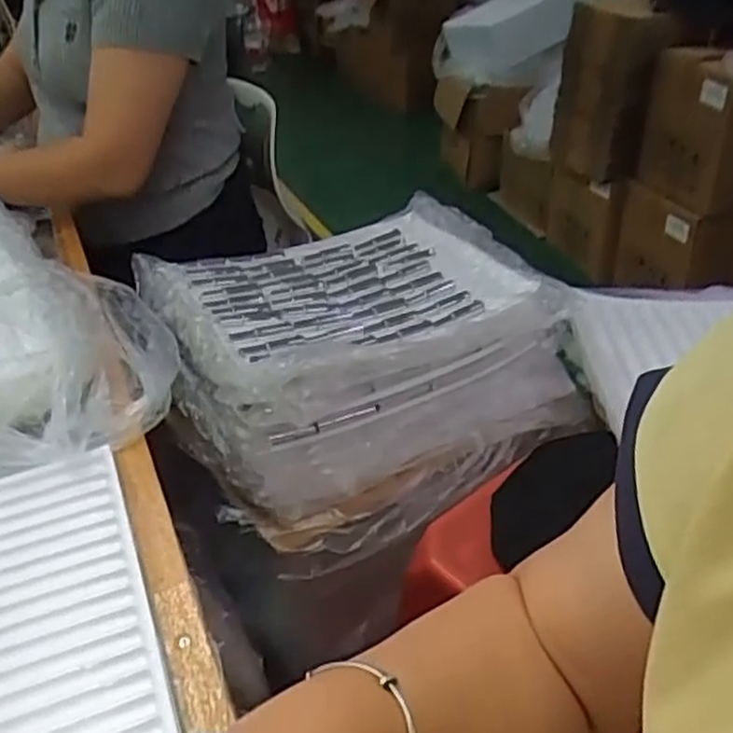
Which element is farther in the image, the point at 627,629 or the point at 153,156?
the point at 153,156

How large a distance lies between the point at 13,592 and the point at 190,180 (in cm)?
72.2

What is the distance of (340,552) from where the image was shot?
830 millimetres

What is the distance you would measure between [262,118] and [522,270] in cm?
53.7

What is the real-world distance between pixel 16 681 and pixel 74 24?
0.78 meters

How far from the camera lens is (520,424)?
96.5 cm

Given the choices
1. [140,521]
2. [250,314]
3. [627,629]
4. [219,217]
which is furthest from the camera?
[219,217]

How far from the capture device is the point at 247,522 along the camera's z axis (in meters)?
0.86

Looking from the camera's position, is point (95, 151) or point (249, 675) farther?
point (95, 151)

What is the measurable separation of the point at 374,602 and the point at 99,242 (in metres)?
0.63

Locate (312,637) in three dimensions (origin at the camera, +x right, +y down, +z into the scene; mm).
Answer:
(-70, 352, 968)

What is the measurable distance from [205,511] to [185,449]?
9.6cm

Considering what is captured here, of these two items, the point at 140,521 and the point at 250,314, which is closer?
the point at 140,521

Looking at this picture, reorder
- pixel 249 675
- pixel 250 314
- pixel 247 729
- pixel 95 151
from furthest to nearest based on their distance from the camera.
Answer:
pixel 95 151 > pixel 250 314 > pixel 249 675 > pixel 247 729

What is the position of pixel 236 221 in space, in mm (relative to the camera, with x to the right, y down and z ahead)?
(-202, -225, 1158)

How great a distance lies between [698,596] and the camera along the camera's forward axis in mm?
245

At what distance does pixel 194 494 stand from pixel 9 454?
0.33 m

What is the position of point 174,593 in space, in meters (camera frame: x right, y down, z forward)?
(-0.127, 0.150, 0.494)

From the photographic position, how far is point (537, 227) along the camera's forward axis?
2.72 m

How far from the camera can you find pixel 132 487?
0.59m

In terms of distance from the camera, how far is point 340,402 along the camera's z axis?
85.7 centimetres

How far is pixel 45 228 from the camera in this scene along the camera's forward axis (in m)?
1.01

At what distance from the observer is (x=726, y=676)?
233 mm
